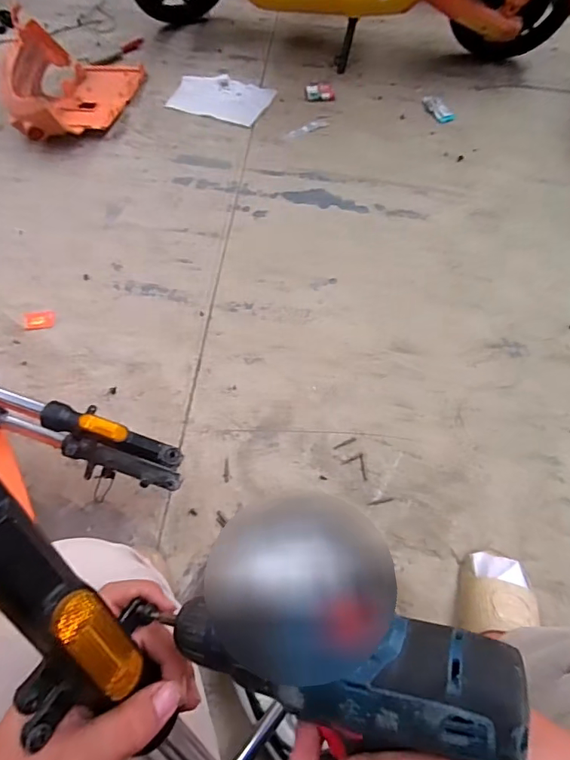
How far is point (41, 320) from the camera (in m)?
1.067
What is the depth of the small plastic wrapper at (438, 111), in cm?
138.0
